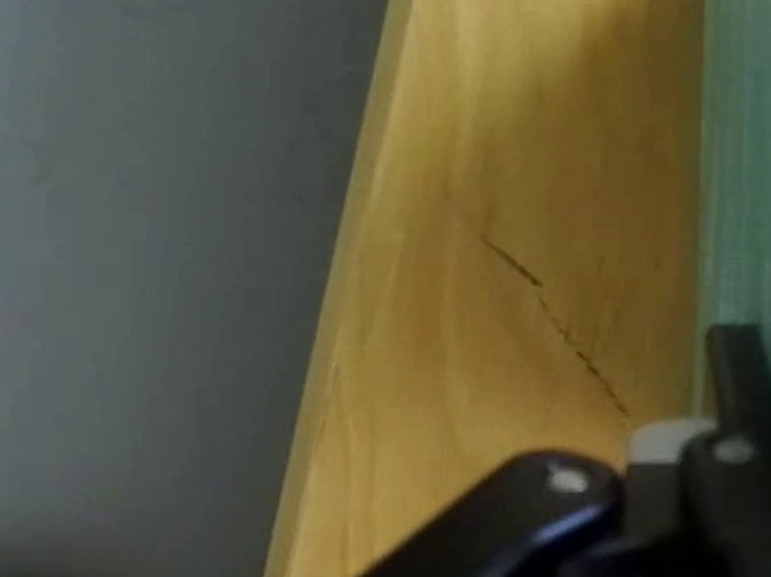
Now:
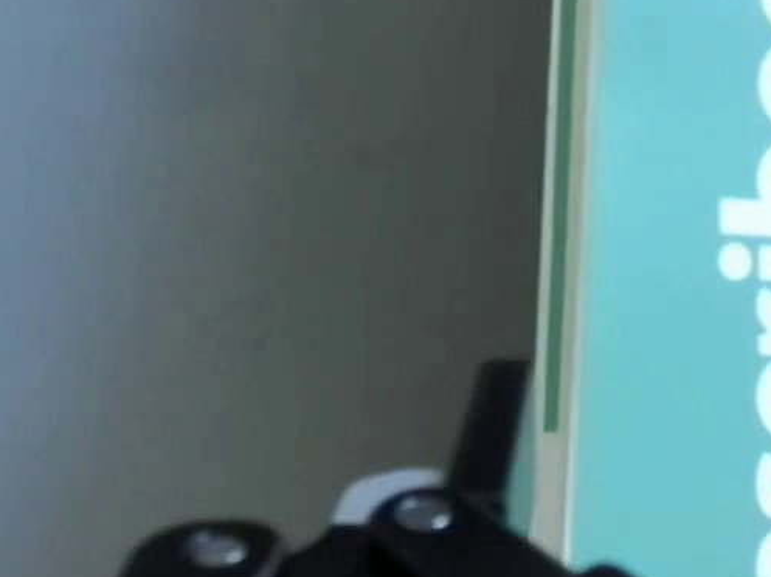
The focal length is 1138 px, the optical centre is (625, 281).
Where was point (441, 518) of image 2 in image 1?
on the gripper
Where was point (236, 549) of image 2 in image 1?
on the gripper
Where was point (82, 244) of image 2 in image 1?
out of view
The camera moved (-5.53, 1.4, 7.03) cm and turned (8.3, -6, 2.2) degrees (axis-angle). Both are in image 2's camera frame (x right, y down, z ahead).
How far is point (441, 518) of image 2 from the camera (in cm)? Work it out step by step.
Match in image 1: it moves with the camera, so can't triangulate
Depth ≈ 11.3 cm
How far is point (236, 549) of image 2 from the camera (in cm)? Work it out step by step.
Match in image 1: it moves with the camera, so can't triangulate
Depth ≈ 10.6 cm
